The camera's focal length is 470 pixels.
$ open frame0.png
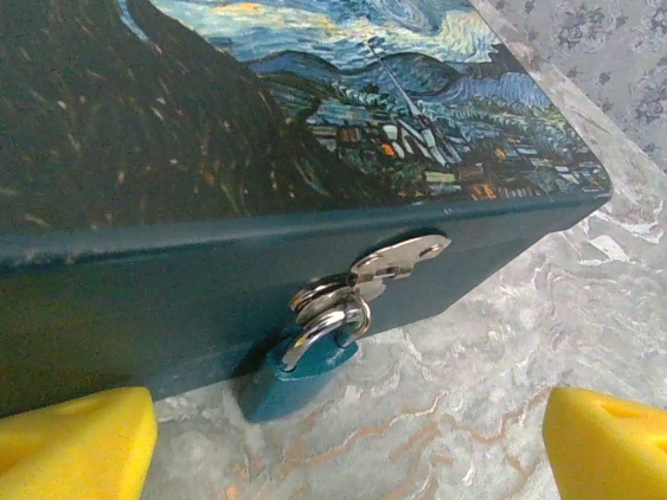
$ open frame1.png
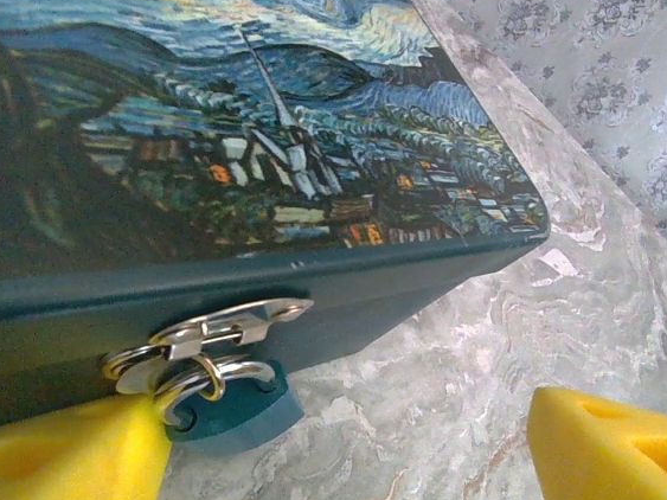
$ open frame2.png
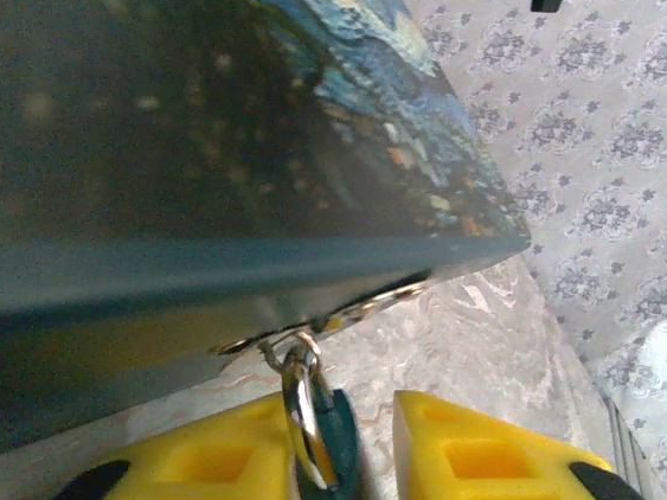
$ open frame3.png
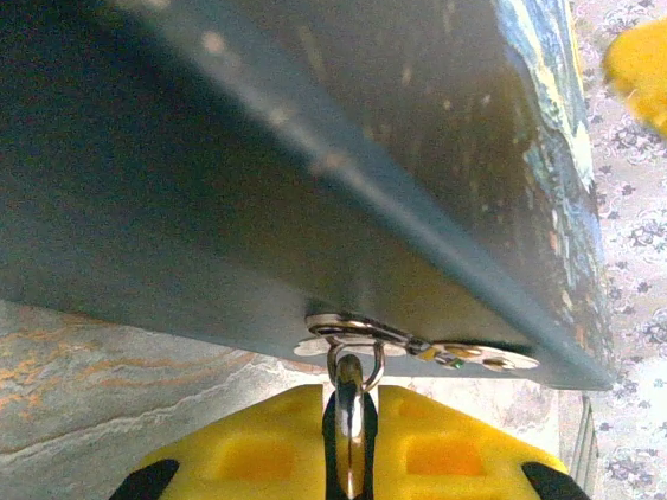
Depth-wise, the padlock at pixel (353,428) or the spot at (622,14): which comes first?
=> padlock at pixel (353,428)
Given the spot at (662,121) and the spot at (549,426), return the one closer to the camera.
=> spot at (662,121)
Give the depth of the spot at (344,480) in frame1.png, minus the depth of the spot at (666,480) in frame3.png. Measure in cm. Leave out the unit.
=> -42.8
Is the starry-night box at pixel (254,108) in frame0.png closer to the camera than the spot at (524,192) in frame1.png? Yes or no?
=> Yes
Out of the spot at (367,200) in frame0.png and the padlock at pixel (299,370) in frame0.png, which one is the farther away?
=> padlock at pixel (299,370) in frame0.png
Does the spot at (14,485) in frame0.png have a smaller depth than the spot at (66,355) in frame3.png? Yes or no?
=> Yes
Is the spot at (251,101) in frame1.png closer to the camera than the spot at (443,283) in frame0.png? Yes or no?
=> Yes
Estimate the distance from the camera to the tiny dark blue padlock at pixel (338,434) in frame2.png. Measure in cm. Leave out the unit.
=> 7.8
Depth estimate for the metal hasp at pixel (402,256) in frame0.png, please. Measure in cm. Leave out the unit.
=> 8.8
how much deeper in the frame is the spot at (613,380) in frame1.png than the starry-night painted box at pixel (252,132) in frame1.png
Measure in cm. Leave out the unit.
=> 16.7
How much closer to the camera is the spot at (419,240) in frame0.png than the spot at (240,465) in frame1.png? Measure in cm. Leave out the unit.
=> 3.1
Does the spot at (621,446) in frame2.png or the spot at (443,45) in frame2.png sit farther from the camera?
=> spot at (443,45) in frame2.png
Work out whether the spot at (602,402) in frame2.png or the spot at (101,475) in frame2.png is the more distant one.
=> spot at (602,402) in frame2.png
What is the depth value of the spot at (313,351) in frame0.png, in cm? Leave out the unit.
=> 10.7
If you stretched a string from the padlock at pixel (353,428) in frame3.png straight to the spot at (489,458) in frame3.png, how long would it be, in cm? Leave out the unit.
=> 2.0
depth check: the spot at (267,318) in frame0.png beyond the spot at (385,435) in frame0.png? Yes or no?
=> No
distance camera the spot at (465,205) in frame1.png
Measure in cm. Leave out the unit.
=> 9.1
